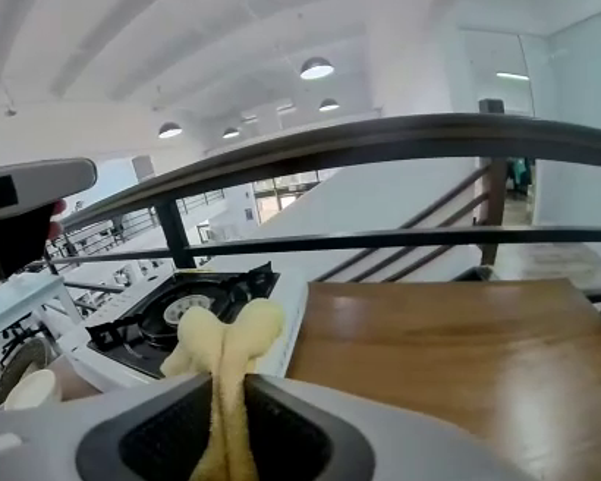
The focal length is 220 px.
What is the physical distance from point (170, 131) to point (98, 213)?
4185mm

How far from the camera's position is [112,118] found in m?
3.64

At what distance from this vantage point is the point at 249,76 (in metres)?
4.78

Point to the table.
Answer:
(456, 348)

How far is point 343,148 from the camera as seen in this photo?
1.394ft

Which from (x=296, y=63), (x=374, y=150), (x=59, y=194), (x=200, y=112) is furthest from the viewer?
(x=200, y=112)

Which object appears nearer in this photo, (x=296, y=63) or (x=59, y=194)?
(x=59, y=194)

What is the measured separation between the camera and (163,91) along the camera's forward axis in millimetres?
4078

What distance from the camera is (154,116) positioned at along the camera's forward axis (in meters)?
4.67

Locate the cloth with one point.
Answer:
(223,336)

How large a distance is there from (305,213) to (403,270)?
1.02m

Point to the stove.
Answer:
(139,321)

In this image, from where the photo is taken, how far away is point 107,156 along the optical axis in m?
3.80

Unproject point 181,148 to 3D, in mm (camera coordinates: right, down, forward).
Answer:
(-3393, -2859, 5815)

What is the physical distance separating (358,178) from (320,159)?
1.57m

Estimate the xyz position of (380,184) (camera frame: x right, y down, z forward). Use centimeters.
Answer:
(66.4, -46.2, 188.0)

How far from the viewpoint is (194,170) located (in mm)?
488

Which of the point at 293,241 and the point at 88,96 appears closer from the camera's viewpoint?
the point at 293,241

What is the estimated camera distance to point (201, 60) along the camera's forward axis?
3.60m

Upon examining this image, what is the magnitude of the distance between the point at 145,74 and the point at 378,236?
532.3cm
